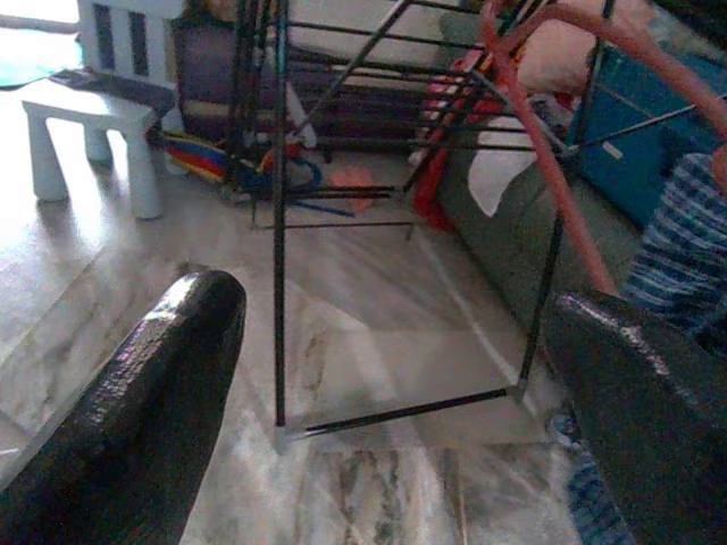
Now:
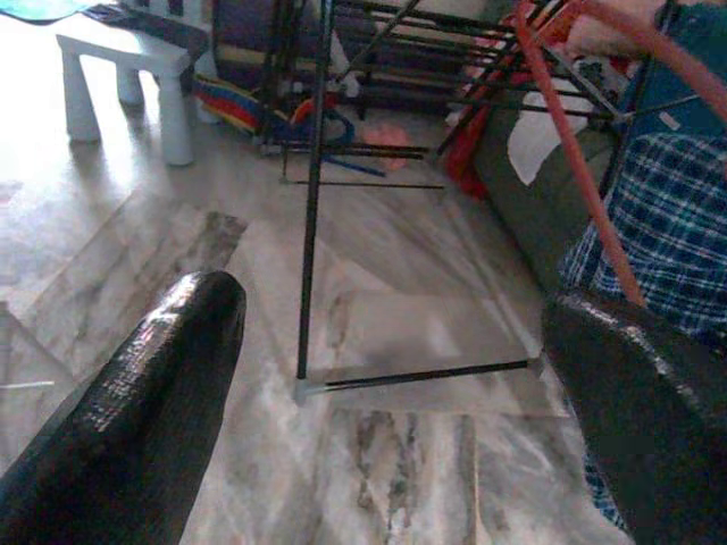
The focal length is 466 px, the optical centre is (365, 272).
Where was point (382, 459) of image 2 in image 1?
[366, 501]
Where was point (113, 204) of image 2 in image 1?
[82, 261]
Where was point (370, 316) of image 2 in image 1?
[347, 355]
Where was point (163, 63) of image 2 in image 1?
[129, 121]
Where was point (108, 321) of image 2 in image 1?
[78, 380]
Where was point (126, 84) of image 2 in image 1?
[94, 143]
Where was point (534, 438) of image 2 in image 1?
[517, 467]
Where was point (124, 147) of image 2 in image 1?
[93, 203]
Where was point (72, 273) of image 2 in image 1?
[39, 334]
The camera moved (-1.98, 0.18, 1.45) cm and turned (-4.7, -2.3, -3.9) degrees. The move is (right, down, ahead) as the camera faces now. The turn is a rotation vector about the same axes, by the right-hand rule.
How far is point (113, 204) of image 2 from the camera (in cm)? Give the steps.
In image 1: (82, 261)
Lens distortion: small
Without the rotation = (82, 261) rotated by (4.7, 2.3, 3.9) degrees = (108, 205)
Parallax in x = 108 - 113 = -5 px, too small to triangulate
Estimated depth: about 101.8 cm
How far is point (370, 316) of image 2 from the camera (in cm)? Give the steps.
In image 1: (347, 355)
Lens distortion: small
Without the rotation = (347, 355) rotated by (4.7, 2.3, 3.9) degrees = (362, 315)
Parallax in x = 362 - 370 = -8 px, too small to triangulate
Estimated depth: about 100.2 cm
